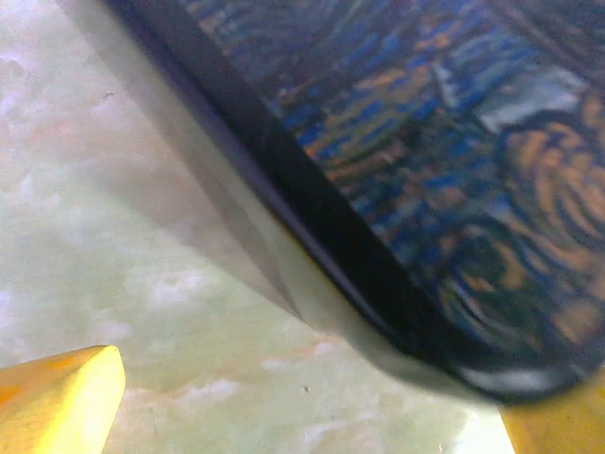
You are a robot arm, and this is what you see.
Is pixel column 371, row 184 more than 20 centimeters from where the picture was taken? No.
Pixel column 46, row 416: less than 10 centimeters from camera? Yes.
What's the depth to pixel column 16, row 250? That's 11.0 centimeters.
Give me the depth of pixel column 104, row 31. Maybe 12.8 centimeters.
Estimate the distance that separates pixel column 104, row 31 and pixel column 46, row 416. Close to 12.1 centimeters.
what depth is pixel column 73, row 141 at It's roughly 11.9 centimeters from the lens.
